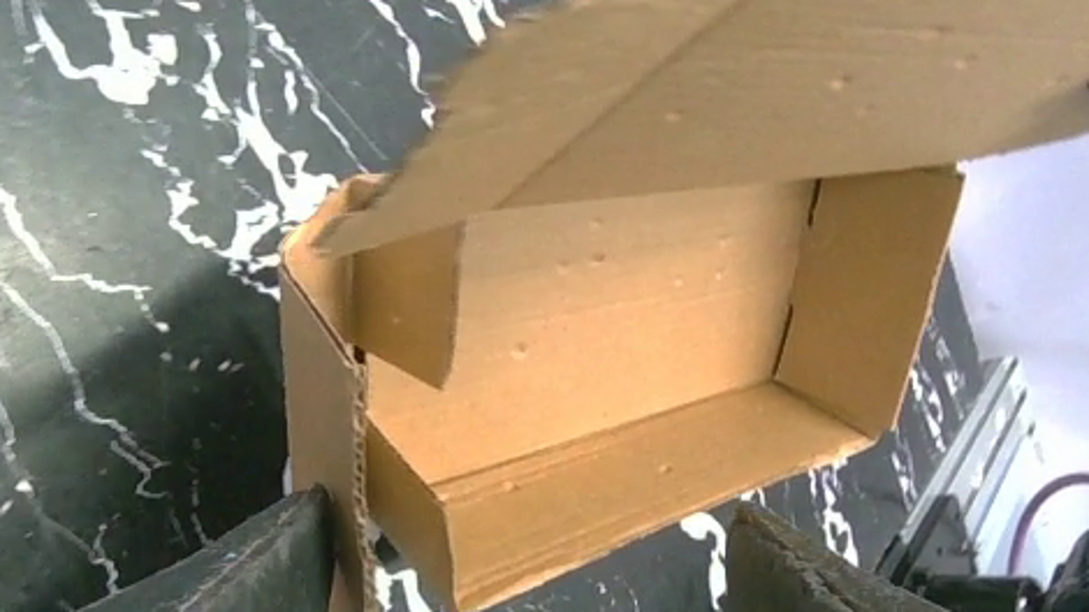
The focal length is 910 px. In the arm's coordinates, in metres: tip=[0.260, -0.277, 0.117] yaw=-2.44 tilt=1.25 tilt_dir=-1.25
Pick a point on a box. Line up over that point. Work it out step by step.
Box: pixel (631, 297)
Where the gripper would land: (209, 545)
Offset right in the picture ≈ 0.103 m
Offset up in the picture ≈ 0.077 m
Picture right, in the arm's axes = (cos(yaw), sin(yaw)) = (cos(-2.44), sin(-2.44)) = (-0.764, -0.645)
Picture up, in the arm's axes = (-sin(yaw), cos(yaw)) = (0.645, -0.764)
Move = offset right × picture right + offset up × picture up = 0.103 × (-0.764, -0.645) + 0.077 × (0.645, -0.764) = (-0.029, -0.125) m
Goal = tip + move = (0.260, -0.277) + (-0.029, -0.125) = (0.231, -0.402) m
Distance to move = √((-0.029)² + (-0.125)²) = 0.128 m
Lined up before the move (within 0.02 m)? 0.128 ≥ 0.02, so no
